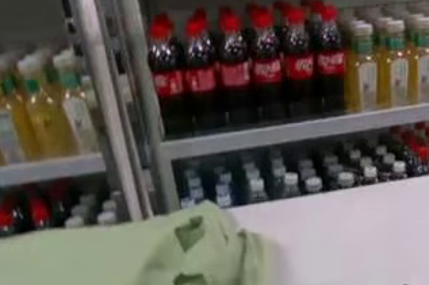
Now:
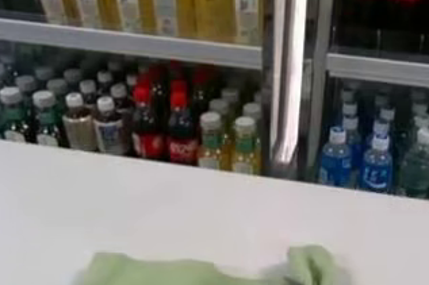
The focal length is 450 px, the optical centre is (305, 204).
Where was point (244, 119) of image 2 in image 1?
[104, 214]
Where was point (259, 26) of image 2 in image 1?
[96, 138]
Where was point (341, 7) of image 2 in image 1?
[159, 107]
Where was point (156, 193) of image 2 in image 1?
[38, 254]
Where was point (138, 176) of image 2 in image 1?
[22, 249]
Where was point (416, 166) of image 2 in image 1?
hidden
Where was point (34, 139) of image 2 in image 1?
out of view
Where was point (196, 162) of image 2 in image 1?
hidden
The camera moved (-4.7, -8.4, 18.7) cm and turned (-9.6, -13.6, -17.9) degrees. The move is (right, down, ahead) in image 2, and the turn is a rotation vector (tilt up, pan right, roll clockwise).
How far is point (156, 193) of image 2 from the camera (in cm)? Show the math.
Match in image 1: (38, 254)
Lens distortion: small
Corrected for the turn = (38, 254) rotated by (9.6, 13.6, 17.9) degrees = (173, 117)
Shift in y = 117 - 193 = -76 px
Pixels from centre = 117 - 204 = -87 px
Depth = (focal length * move down - pixels from centre * move ahead) / shift = (450 * (-8.4) - (-87) * 18.7) / (-76) = (-3780 - (-1626.9)) / (-76) = -2153.1 / (-76) = 28.3 cm
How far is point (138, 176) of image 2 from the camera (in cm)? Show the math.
Match in image 1: (22, 249)
Lens distortion: small
Corrected for the turn = (22, 249) rotated by (9.6, 13.6, 17.9) degrees = (161, 108)
Shift in y = 108 - 176 = -68 px
Pixels from centre = 108 - 204 = -96 px
Depth = (focal length * move down - pixels from centre * move ahead) / shift = (450 * (-8.4) - (-96) * 18.7) / (-68) = (-3780 - (-1795.2)) / (-68) = -1984.8 / (-68) = 29.2 cm
